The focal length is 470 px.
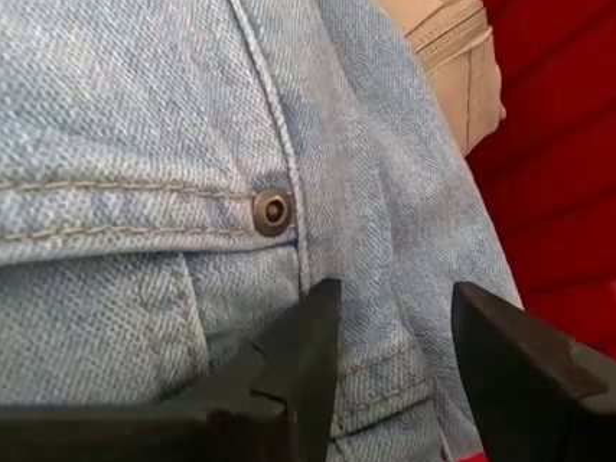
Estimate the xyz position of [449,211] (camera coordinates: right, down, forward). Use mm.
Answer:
(42, -6, 137)

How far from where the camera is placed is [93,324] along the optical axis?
0.074 metres

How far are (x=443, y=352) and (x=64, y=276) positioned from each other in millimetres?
90

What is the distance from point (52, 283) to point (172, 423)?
0.046 m

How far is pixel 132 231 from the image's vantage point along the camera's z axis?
0.075m

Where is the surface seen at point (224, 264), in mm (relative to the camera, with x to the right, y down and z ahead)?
(-15, 6, 88)

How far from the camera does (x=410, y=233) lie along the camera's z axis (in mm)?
133

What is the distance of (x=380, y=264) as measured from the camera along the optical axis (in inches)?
4.66

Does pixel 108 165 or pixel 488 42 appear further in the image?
pixel 488 42

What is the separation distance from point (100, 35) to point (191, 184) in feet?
0.089

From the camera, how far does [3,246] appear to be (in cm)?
6.4

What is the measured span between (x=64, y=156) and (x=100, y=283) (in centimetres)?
2.0

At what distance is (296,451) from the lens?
0.217ft

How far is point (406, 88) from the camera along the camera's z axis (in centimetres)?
14.0

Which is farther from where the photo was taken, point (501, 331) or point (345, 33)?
point (345, 33)

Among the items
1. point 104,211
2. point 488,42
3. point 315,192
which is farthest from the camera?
point 488,42

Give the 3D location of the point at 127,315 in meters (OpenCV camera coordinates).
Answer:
(-0.029, 0.013, 0.077)

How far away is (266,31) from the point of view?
9.9 centimetres

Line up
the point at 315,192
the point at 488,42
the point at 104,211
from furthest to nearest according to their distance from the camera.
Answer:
the point at 488,42
the point at 315,192
the point at 104,211

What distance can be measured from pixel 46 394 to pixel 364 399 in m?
0.064

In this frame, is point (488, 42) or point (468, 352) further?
point (488, 42)

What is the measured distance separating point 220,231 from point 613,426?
65 mm

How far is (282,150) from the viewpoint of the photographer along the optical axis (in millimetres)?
98
